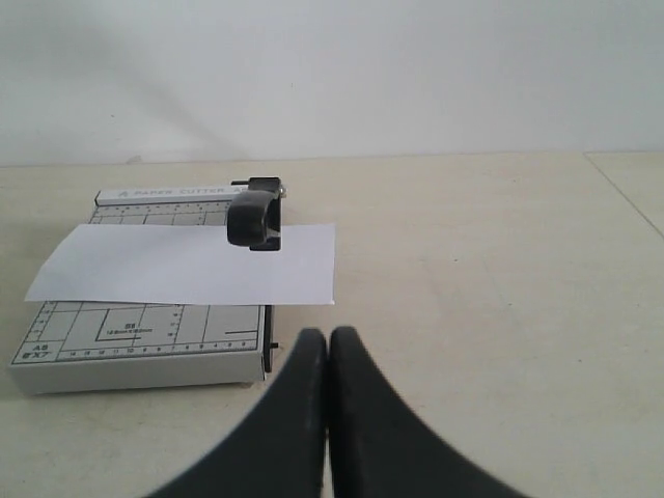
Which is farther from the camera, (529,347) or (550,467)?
(529,347)

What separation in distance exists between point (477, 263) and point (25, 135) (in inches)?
22.54

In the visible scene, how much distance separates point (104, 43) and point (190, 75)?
9.7cm

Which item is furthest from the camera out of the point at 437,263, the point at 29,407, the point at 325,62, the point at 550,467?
the point at 325,62

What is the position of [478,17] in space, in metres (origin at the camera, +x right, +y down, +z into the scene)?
(0.165, -0.233, 0.571)

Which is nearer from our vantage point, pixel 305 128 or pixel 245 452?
pixel 245 452

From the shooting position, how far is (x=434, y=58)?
600 mm

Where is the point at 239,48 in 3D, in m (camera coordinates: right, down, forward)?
(-0.104, -0.205, 0.589)

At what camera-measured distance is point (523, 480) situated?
326mm

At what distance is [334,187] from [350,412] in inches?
21.54

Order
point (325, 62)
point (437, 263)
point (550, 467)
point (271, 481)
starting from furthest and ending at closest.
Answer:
point (325, 62), point (437, 263), point (550, 467), point (271, 481)

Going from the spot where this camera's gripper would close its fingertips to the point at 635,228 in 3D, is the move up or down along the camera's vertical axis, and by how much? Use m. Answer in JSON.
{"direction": "up", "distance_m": 0.031}

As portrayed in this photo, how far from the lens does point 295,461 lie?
67mm

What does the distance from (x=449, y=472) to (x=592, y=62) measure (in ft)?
2.151

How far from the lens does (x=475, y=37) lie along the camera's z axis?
585 mm

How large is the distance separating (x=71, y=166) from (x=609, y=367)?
25.58 inches

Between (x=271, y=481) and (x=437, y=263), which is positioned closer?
(x=271, y=481)

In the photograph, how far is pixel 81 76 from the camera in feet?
1.992

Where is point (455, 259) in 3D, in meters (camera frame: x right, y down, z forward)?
(0.124, 0.032, 0.505)

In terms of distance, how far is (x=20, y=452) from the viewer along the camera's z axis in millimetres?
348

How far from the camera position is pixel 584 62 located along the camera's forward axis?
1.988 ft

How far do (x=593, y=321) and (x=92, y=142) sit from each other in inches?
23.79

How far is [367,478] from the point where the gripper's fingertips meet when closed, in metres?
0.058

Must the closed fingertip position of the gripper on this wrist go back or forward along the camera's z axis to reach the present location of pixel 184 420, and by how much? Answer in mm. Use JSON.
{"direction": "forward", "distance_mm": 246}

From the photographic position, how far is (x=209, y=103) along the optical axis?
630 millimetres

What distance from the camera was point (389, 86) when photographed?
24.41 inches

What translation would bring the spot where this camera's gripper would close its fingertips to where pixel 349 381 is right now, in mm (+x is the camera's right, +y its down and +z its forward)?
(4, -5, -29)
